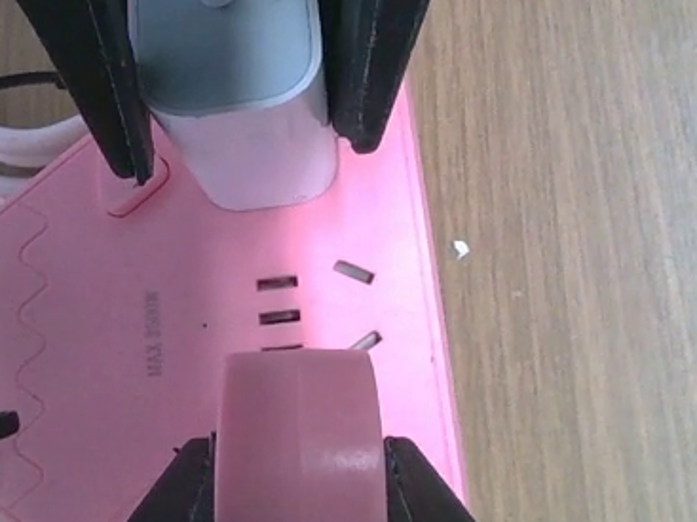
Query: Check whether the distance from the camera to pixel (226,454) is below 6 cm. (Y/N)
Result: N
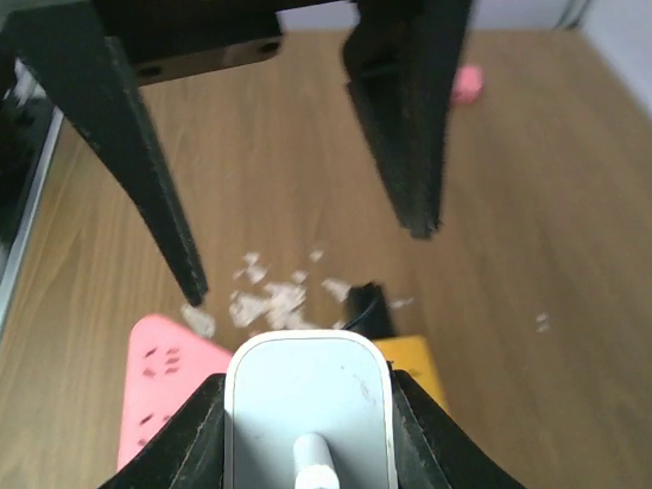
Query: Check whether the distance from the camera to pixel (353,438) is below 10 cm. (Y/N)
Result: Y
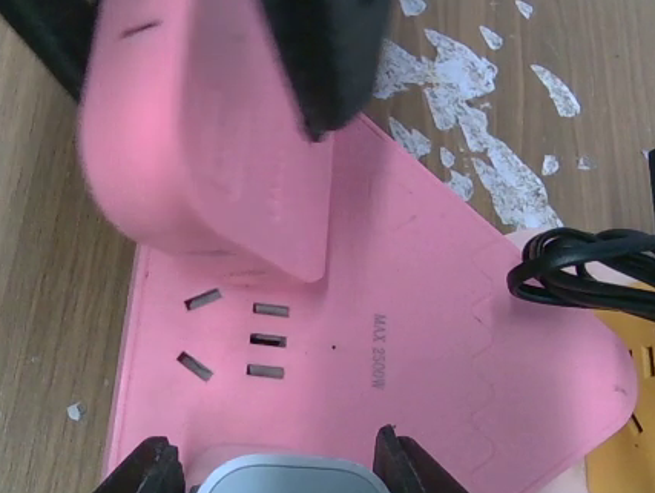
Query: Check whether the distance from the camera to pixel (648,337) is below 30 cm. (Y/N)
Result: Y
